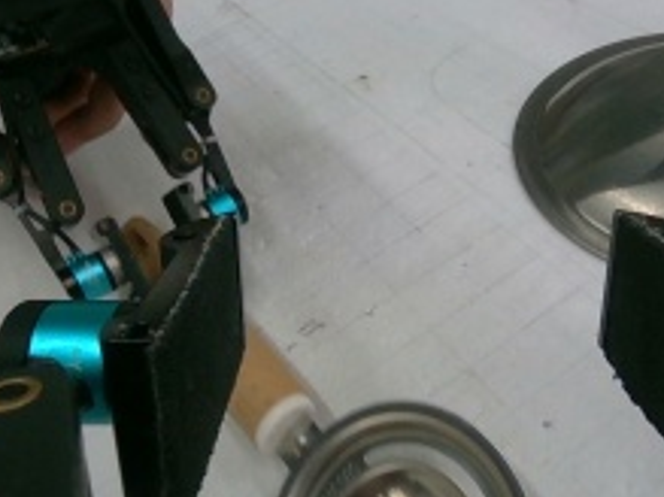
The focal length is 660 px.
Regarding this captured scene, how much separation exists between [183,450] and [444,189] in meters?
0.200

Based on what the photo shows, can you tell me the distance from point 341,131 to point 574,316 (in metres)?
0.138

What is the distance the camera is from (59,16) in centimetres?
21.4

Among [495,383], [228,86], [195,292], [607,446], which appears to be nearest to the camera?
[195,292]

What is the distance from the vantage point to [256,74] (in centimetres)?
34.5

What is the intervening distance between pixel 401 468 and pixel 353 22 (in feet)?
0.853

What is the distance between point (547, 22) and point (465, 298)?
0.177 m

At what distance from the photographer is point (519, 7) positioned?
1.112 feet

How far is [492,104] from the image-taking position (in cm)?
29.0

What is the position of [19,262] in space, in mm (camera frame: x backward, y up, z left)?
(-285, -6, 133)

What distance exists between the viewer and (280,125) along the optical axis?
31.0 centimetres

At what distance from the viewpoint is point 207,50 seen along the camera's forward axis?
371 millimetres

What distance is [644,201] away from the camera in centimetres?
22.7

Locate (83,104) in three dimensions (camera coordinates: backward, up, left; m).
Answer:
(-0.262, 0.057, 0.098)

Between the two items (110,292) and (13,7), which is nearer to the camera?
(13,7)

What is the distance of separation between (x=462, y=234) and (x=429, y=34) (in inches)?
5.64

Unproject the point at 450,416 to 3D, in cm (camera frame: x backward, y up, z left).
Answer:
(-18.1, -4.6, -3.3)

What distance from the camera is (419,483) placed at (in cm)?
17.3

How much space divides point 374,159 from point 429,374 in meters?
0.109

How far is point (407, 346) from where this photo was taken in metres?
0.214

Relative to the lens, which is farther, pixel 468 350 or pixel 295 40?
pixel 295 40

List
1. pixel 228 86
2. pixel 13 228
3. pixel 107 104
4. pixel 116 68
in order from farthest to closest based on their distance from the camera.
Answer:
pixel 228 86 > pixel 13 228 > pixel 107 104 > pixel 116 68

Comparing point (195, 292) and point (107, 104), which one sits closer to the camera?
point (195, 292)
